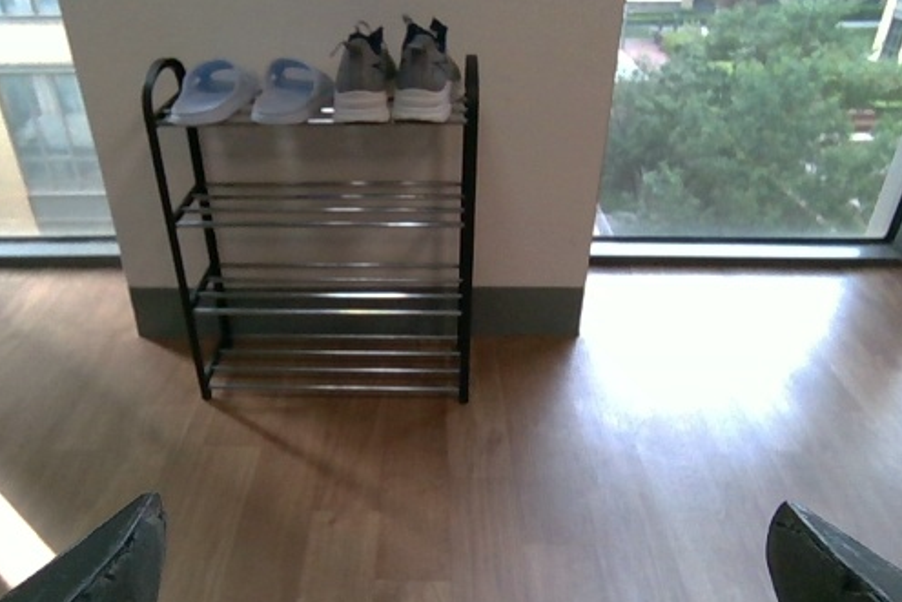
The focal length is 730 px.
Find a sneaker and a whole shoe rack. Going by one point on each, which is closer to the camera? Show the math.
Sneaker: at (430, 75), depth ≈ 108.4 cm
Whole shoe rack: at (378, 347), depth ≈ 145.9 cm
Comparison: 108.4 < 145.9
Closer: sneaker
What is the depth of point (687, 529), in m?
1.06
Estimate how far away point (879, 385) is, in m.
1.38
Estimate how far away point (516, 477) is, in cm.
116.7
